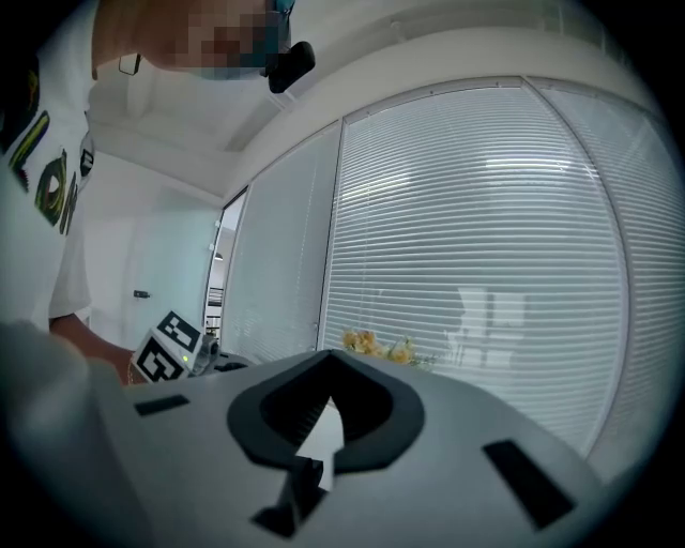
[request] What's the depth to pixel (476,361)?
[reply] In camera coordinates, pixel (476,361) has a depth of 12.9 in.
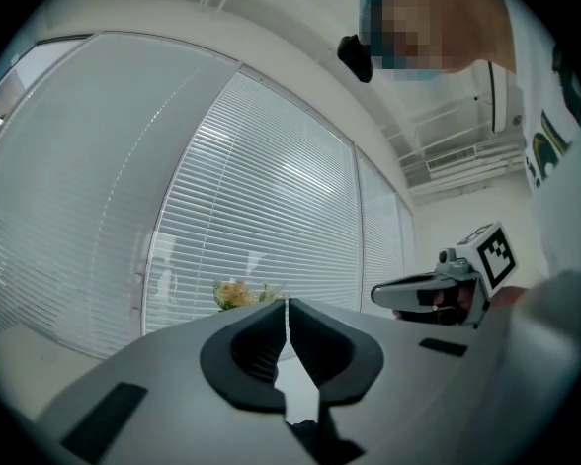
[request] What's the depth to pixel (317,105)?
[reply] In camera coordinates, pixel (317,105) has a depth of 37.6 in.
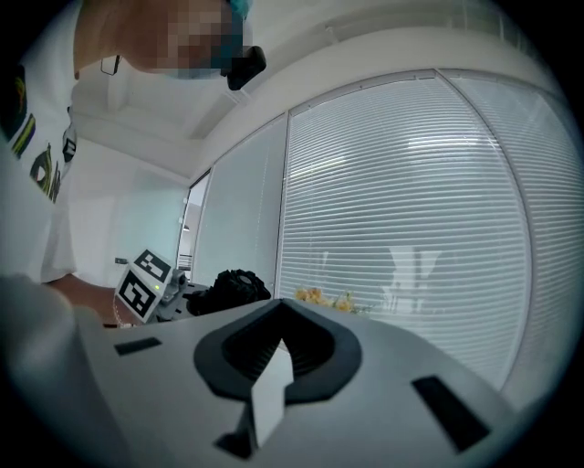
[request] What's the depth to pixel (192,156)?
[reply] In camera coordinates, pixel (192,156) has a depth of 79.7 in.
